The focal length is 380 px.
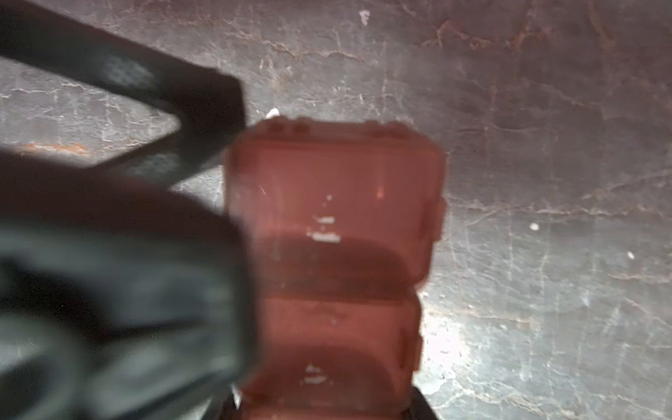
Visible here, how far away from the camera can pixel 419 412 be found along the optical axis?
8.5 cm

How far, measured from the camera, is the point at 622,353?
0.17m

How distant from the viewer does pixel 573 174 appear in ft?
0.54

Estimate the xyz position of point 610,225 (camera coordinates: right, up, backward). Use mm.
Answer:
(114, -6, -166)

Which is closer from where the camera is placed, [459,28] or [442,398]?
[459,28]

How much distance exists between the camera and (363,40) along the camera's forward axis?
6.58 inches

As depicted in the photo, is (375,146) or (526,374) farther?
(526,374)

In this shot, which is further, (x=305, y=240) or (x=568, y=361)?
(x=568, y=361)

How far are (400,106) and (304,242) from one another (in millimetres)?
116

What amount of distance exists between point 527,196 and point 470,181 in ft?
0.08

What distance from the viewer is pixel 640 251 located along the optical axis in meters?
0.17

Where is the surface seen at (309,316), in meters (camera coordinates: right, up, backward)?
(-0.006, -0.020, -0.076)

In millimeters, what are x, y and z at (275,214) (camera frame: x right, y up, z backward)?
(-11, -1, -69)

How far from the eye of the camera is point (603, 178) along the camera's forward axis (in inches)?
6.42

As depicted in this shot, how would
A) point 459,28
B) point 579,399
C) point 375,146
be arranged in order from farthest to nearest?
point 579,399 → point 459,28 → point 375,146

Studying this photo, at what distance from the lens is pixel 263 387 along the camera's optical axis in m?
0.08

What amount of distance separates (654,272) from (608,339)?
3.3 cm

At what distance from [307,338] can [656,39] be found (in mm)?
170

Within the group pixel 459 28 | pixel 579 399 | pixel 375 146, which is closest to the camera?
pixel 375 146

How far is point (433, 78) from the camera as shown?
0.543ft

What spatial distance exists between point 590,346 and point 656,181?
0.234ft

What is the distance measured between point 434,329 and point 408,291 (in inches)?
4.88

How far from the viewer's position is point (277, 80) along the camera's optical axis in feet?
0.58
